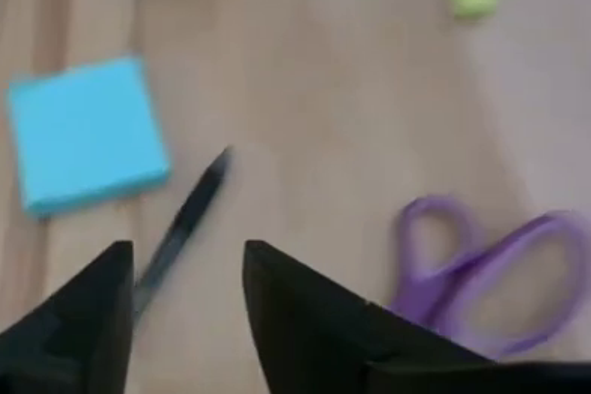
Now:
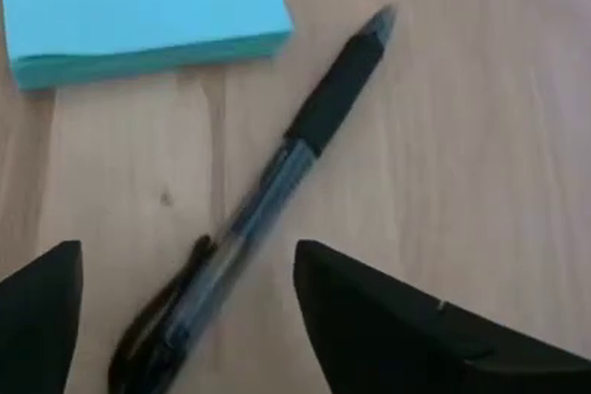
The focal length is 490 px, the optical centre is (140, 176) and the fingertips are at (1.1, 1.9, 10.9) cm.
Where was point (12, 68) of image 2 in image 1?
[29, 207]
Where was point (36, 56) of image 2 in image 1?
[41, 199]
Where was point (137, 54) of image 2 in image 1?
[90, 193]
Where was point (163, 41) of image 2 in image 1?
[105, 182]
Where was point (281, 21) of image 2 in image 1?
[164, 164]
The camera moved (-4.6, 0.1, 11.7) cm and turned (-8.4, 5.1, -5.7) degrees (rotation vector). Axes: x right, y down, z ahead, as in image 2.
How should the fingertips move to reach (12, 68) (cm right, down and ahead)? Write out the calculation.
In image 1: (29, 207)
Lens distortion: small
With the camera's turn undone = (29, 207) rotated by (8.4, -5.1, 5.7) degrees = (-17, 121)
Disparity in y = 121 − 68 = 53 px
Pixels from centre = 121 − 176 = -55 px
Depth = (focal length × move down − pixels from centre × move ahead) ÷ disparity = (490 × 0.1 − (-55) × 11.7) ÷ 53 = (49 − (-643.5)) ÷ 53 = 692.5 ÷ 53 = 13.1 cm
Right of the camera = (x − centre x) × depth ÷ focal length = (12 − 140) × 13.1 ÷ 490 = -3.4 cm
Down from the camera = (y − centre y) × depth ÷ focal length = (68 − 176) × 13.1 ÷ 490 = -2.9 cm
Offset = (right, down, depth) − fingertips = (-3.4, -2.9, 13.1) − (1.1, 1.9, 10.9) = (-4.5, -4.8, 2.2) cm
Between the fingers? no
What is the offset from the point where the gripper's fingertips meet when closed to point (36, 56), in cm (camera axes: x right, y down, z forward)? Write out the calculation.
In image 1: (41, 199)
Lens distortion: small
With the camera's turn undone = (41, 199) rotated by (8.4, -5.1, 5.7) degrees = (-4, 114)
Disparity in y = 114 − 56 = 58 px
Pixels from centre = 114 − 176 = -62 px
Depth = (focal length × move down − pixels from centre × move ahead) ÷ disparity = (490 × 0.1 − (-62) × 11.7) ÷ 58 = (49 − (-725.4)) ÷ 58 = 774.4 ÷ 58 = 13.4 cm
Right of the camera = (x − centre x) × depth ÷ focal length = (36 − 140) × 13.4 ÷ 490 = -2.8 cm
Down from the camera = (y − centre y) × depth ÷ focal length = (56 − 176) × 13.4 ÷ 490 = -3.3 cm
Offset = (right, down, depth) − fingertips = (-2.8, -3.3, 13.4) − (1.1, 1.9, 10.9) = (-3.9, -5.2, 2.5) cm
Between the fingers? no
